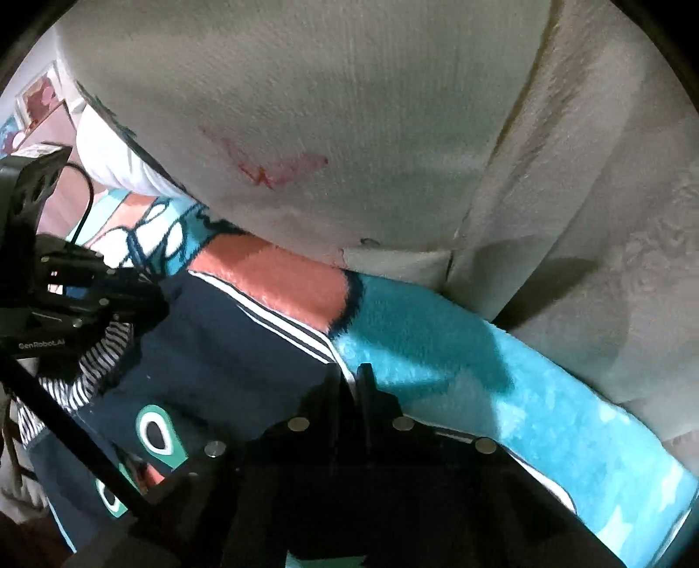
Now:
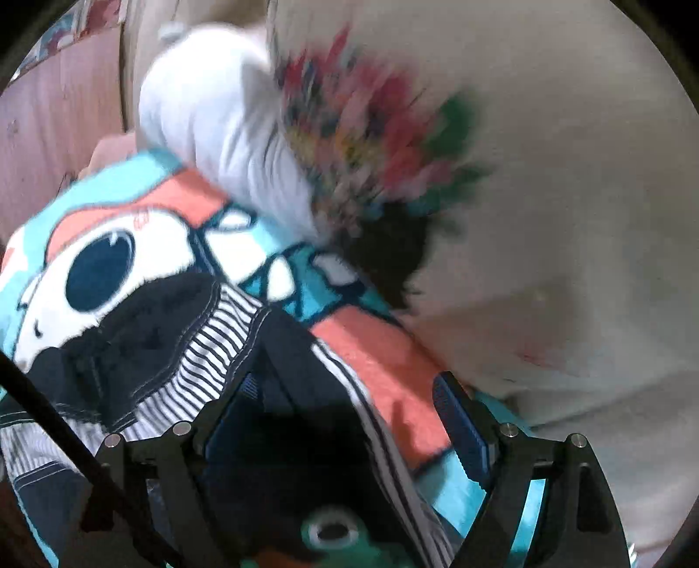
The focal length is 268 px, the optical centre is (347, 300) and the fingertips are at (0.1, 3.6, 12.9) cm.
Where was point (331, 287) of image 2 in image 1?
[209, 227]
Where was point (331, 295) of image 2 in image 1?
[208, 233]
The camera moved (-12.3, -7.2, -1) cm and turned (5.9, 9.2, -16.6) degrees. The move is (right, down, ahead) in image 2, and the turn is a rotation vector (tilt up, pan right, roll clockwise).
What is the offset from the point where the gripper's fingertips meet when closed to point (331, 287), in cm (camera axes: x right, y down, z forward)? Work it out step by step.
In image 1: (209, 227)
Lens distortion: too large to triangulate
Estimated depth ~ 20.6 cm
Right of the camera = (x - centre x) * depth / focal length = (331 - 347) * 20.6 / 268 = -1.2 cm
Down from the camera = (y - centre y) * depth / focal length = (287 - 300) * 20.6 / 268 = -1.0 cm
From the fingertips = (right, down, depth) - fingertips = (-1.2, -1.0, 20.6) - (0.1, 3.6, 12.9) = (-1.3, -4.6, 7.7) cm
Would closing now pinch that exact spot? no
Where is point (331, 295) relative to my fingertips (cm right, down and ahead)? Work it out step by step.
In image 1: (208, 233)
Lens distortion: too large to triangulate
Estimated depth ~ 20.1 cm
Right of the camera = (x - centre x) * depth / focal length = (331 - 347) * 20.1 / 268 = -1.2 cm
Down from the camera = (y - centre y) * depth / focal length = (295 - 300) * 20.1 / 268 = -0.4 cm
From the fingertips = (right, down, depth) - fingertips = (-1.2, -0.4, 20.1) - (0.1, 3.6, 12.9) = (-1.3, -4.0, 7.2) cm
Would closing now pinch that exact spot? no
